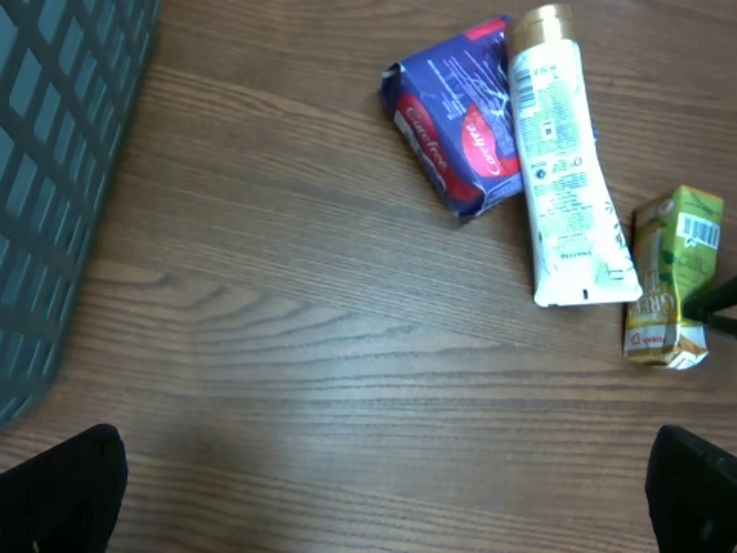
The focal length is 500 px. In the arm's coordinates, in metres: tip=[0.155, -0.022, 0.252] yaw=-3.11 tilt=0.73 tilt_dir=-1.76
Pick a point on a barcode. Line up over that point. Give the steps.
Barcode: at (694, 229)
Spot straight below the gripper: (302, 417)
Offset right in the image ~ 0.284 m
Offset up in the image ~ 0.139 m
Image right, in the arm's axes = (cos(yaw), sin(yaw)) = (cos(-3.11), sin(-3.11)) = (-1.000, -0.032)
Image up, in the arm's axes = (-sin(yaw), cos(yaw)) = (0.032, -1.000)
Move = offset right * image right + offset up * image up = 0.284 * (-1.000, -0.032) + 0.139 * (0.032, -1.000) = (-0.280, -0.148) m
Target = tip + move = (0.155, -0.022) + (-0.280, -0.148) = (-0.125, -0.170) m
Distance to move = sqrt((-0.280)**2 + (-0.148)**2) = 0.317 m
Lined up to begin with (within 0.02 m)? 0.317 >= 0.02, so no
